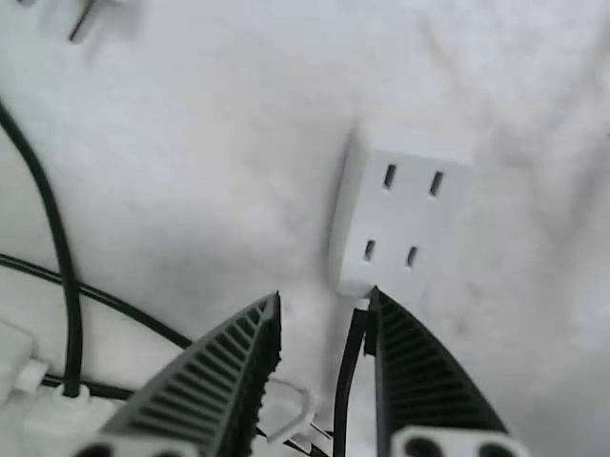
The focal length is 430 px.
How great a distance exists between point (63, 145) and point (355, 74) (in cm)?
8.5

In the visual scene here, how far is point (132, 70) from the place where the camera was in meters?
0.116

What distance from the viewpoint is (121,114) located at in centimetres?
12.1

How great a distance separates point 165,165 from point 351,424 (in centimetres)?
12.9

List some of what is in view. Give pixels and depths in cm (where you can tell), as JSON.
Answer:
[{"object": "thin black cord", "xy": [348, 362]}, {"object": "white outlet socket", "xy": [400, 224], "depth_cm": 12.8}]

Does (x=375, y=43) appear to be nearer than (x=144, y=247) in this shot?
Yes

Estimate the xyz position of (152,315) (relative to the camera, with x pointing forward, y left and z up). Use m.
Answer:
(0.153, 0.055, -0.031)

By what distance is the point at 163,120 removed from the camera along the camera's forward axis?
12.2 centimetres

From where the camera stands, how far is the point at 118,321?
15.4cm

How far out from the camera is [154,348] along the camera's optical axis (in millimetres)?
160

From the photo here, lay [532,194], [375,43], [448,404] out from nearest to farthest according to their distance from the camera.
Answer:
[448,404]
[375,43]
[532,194]

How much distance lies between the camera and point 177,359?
95mm

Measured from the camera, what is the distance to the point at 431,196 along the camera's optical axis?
0.125 m

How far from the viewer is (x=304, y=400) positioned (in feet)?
0.537

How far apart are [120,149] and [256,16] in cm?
5.4

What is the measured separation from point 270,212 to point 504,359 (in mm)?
109

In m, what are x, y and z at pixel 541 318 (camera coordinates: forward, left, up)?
(0.159, -0.086, -0.033)

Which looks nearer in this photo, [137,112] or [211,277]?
[137,112]
